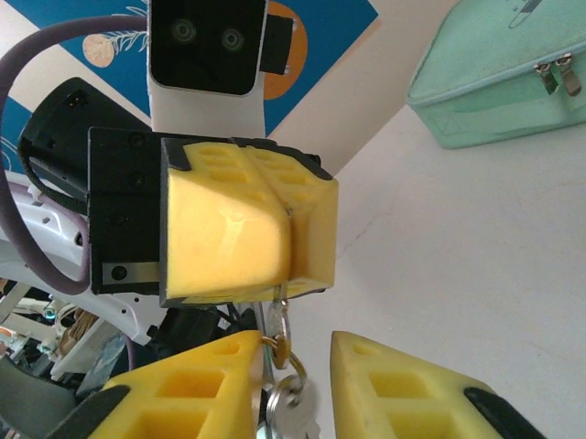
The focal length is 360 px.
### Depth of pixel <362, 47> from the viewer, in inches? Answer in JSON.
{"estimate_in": 26.0}

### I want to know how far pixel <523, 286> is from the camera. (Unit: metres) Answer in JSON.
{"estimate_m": 0.292}

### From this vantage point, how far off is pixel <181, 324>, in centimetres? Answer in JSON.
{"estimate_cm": 43.0}

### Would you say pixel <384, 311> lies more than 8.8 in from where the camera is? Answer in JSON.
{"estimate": true}

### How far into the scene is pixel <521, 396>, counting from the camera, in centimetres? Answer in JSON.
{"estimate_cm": 24.6}

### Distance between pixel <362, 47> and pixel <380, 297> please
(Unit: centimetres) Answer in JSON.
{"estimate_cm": 48.2}

